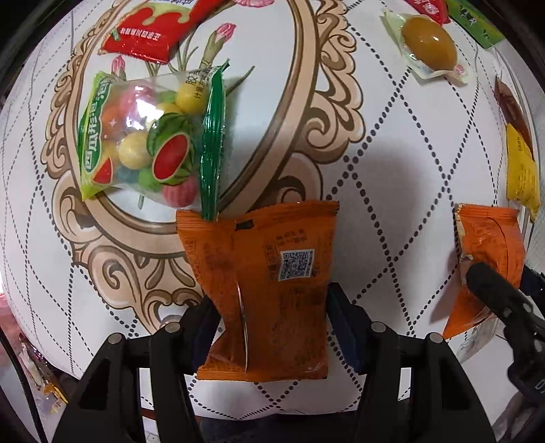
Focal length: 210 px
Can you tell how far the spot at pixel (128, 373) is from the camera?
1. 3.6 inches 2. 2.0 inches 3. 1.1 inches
2
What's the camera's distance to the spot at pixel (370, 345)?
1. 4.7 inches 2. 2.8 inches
2
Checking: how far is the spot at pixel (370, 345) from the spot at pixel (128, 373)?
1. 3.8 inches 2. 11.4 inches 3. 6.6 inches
1
